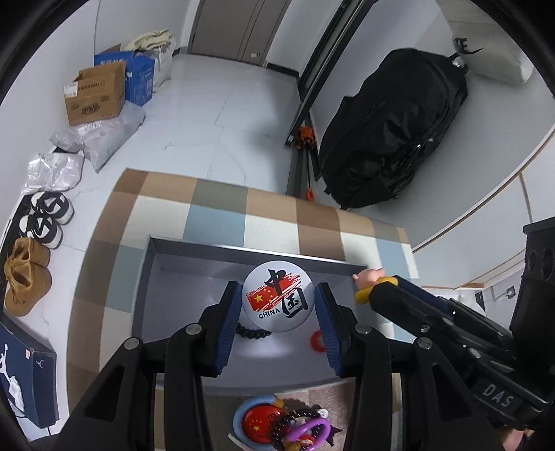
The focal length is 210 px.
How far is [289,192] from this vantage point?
0.86 meters

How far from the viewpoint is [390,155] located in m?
0.36

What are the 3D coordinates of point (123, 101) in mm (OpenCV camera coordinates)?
(-680, -597, 619)

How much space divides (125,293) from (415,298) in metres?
0.21

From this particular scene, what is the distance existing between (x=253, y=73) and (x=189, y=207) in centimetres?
191.9

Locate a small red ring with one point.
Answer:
(316, 342)

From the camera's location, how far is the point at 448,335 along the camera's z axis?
6.5 cm

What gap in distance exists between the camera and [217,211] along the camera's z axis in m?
0.22

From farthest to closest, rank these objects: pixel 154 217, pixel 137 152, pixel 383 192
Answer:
pixel 137 152
pixel 383 192
pixel 154 217

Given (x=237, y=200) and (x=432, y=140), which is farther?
(x=432, y=140)

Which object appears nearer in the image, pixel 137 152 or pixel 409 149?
pixel 409 149

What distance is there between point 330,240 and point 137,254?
21.5cm

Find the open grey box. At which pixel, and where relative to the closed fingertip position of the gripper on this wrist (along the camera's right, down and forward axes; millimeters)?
(180, 250), offset (-68, -25, 10)

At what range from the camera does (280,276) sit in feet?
0.39

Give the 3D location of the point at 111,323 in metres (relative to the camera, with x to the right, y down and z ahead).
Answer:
(-0.139, 0.074, 0.129)

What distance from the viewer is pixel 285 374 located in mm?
160

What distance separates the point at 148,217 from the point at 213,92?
1333 mm

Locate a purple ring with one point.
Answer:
(325, 431)

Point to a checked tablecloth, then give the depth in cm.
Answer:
[271, 212], 24.9 cm

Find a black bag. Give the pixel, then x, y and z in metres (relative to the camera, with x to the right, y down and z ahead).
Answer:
[389,128], at (0.213, -0.204, 0.328)

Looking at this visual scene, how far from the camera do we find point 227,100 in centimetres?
110.5

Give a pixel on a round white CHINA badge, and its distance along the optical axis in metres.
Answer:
[278,295], 0.114 metres

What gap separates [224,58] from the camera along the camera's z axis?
5.124 feet
